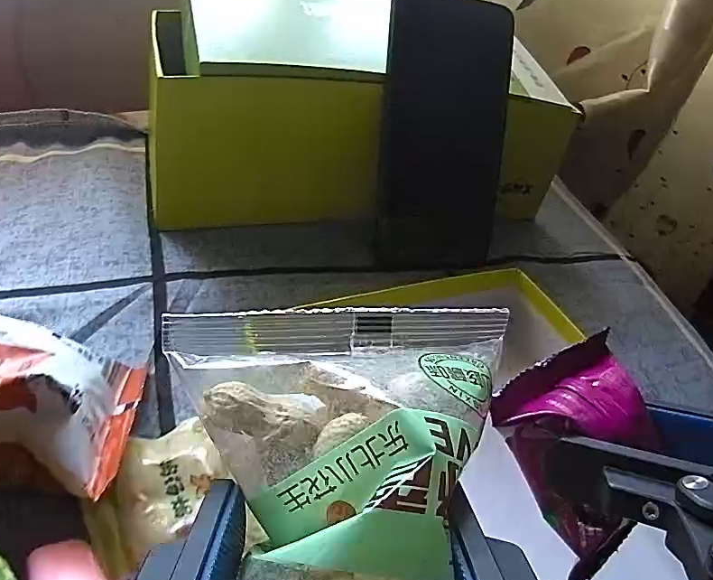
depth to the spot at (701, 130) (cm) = 66.8
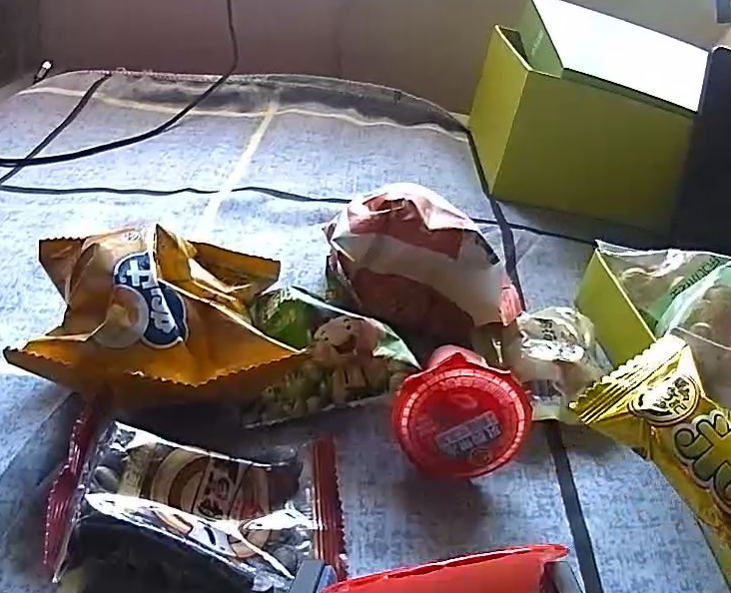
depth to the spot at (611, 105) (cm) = 36.7
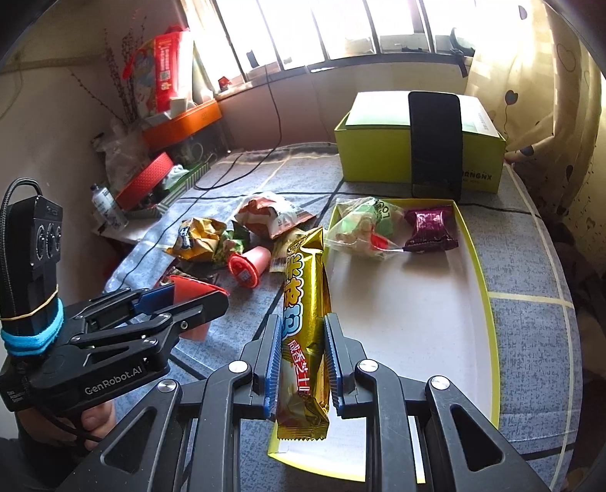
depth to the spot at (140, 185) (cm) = 51.6
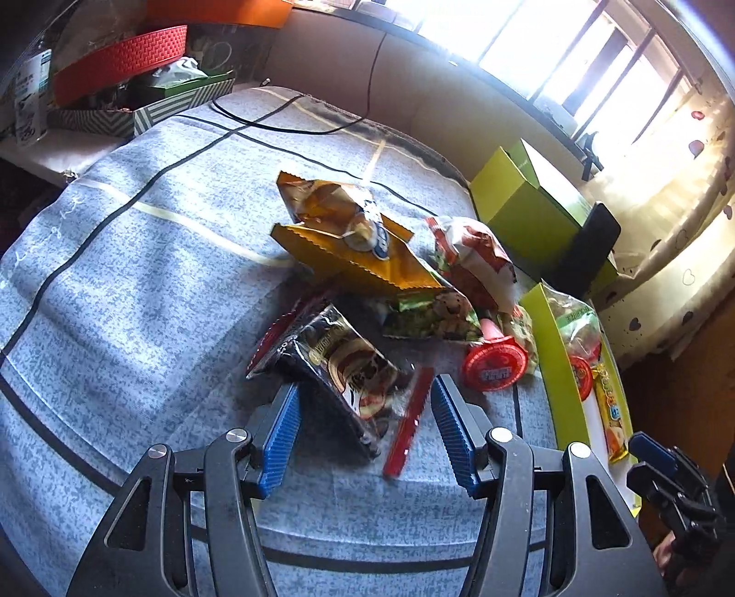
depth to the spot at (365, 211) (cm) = 14.2
